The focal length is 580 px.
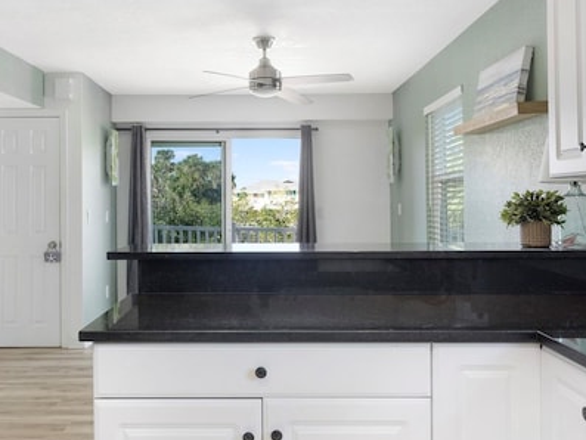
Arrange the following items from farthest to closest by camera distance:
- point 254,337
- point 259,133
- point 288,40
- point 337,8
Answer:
1. point 259,133
2. point 288,40
3. point 337,8
4. point 254,337

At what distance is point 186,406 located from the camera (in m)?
1.62

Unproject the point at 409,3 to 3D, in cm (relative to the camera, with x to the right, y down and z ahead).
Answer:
(69, -128, 343)

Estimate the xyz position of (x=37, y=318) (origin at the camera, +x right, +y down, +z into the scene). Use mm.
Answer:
(-2291, 880, 5054)

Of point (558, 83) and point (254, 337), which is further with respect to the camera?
point (558, 83)

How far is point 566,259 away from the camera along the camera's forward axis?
2.22 metres

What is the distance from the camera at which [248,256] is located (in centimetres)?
220

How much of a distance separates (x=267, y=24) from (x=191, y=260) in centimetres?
208

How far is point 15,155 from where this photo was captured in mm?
5009

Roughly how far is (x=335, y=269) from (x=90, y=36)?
8.92 feet

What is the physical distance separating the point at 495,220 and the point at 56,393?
121 inches

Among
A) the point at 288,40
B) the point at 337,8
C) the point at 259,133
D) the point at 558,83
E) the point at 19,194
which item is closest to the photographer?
the point at 558,83

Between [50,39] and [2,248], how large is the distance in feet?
6.85

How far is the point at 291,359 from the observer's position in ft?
5.36

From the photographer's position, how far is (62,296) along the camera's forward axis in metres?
5.02

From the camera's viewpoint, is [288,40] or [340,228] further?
[340,228]

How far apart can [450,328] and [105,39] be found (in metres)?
3.31

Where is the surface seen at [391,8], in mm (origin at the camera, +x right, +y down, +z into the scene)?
(595, -1282, 3493)

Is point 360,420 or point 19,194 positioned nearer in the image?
point 360,420

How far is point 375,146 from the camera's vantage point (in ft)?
21.4

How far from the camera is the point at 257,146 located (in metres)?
6.49

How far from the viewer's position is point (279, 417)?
5.34ft

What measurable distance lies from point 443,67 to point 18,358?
4201 mm
